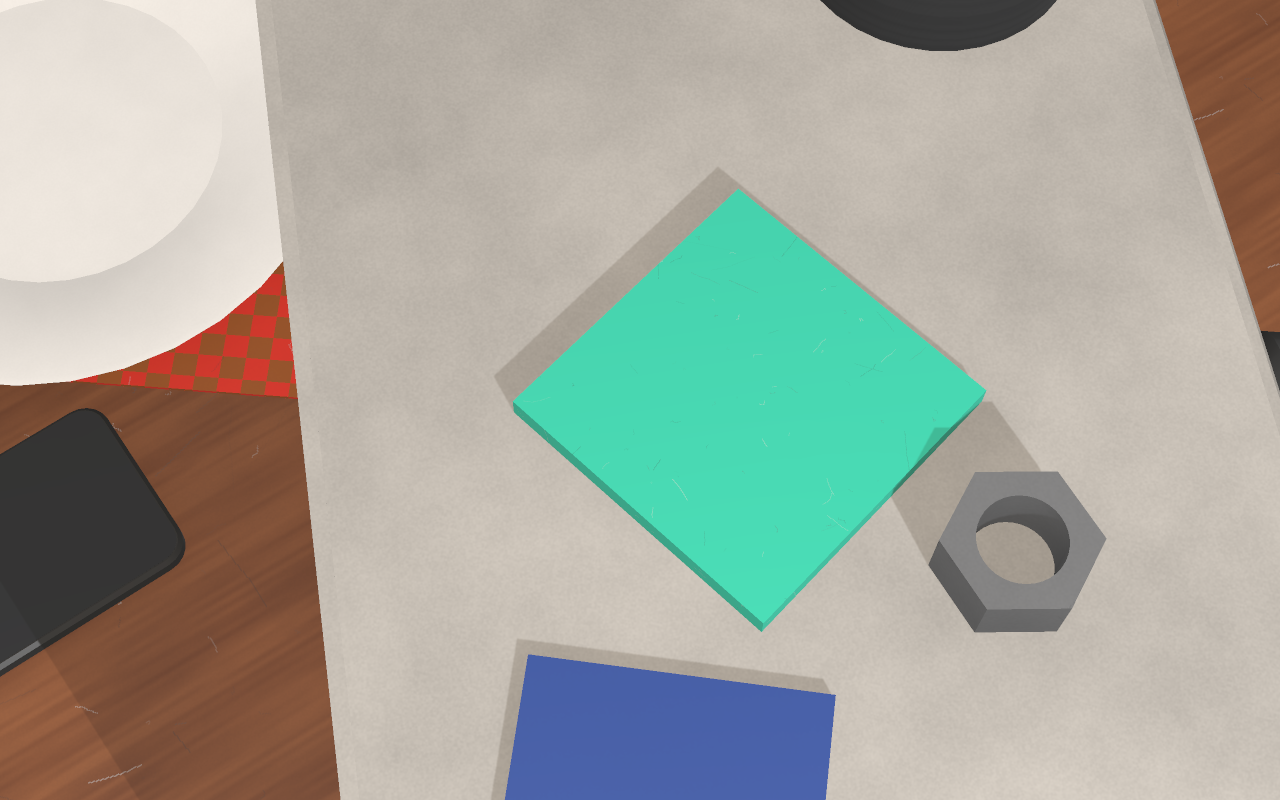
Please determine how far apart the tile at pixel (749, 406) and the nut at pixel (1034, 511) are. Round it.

0.07m.

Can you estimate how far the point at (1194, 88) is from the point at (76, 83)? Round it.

0.45m.

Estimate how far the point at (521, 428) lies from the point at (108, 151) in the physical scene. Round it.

0.39m.

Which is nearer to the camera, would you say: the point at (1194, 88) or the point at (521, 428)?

The point at (521, 428).

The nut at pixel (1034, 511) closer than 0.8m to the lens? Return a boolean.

True

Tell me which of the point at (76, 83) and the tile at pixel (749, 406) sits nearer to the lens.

The tile at pixel (749, 406).

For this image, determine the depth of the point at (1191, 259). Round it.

0.50m.

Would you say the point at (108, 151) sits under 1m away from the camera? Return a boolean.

True

